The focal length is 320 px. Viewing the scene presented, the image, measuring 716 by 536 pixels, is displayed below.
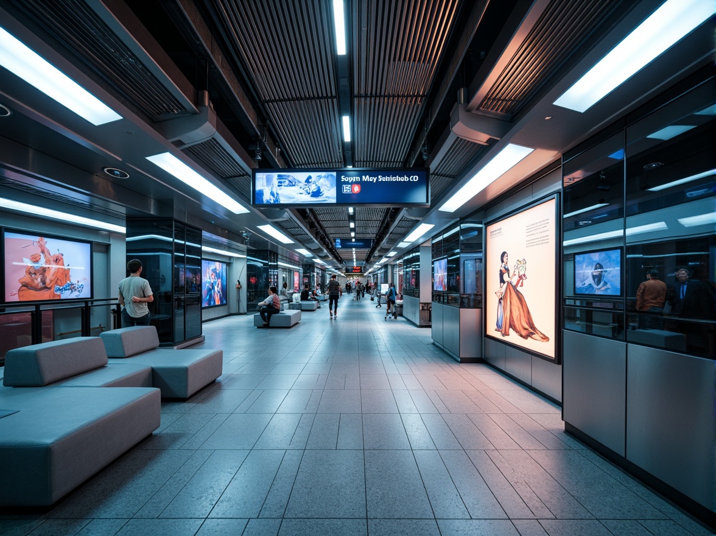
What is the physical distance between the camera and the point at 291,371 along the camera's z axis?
5.52 metres

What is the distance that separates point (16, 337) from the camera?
16.9 ft

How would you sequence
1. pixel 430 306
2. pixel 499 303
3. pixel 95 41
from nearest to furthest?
1. pixel 95 41
2. pixel 499 303
3. pixel 430 306

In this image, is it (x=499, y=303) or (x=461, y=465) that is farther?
(x=499, y=303)

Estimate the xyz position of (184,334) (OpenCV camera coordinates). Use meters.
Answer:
(-3.99, 1.52, 7.32)

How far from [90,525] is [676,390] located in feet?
12.8

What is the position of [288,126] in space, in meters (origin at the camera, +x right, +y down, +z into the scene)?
(-0.95, -1.93, 4.36)

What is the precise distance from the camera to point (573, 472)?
8.43 ft

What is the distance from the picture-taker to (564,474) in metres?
2.54

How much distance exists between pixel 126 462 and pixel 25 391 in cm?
127

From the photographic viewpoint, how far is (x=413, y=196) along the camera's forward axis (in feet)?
14.5

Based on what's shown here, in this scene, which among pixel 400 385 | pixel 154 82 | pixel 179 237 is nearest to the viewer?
pixel 154 82

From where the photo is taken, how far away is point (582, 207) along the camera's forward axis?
10.4 feet

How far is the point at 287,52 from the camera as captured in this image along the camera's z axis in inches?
117

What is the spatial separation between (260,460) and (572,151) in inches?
168

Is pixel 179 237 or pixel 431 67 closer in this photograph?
pixel 431 67

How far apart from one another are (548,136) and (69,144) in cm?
514

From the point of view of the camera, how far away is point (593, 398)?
2945 millimetres

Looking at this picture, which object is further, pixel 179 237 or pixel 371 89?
pixel 179 237

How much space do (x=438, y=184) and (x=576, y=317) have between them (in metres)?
3.11

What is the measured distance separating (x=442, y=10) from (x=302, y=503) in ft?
12.5

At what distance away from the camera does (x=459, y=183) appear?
460cm

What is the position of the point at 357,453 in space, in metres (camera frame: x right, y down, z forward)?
(0.00, 1.64, 2.81)
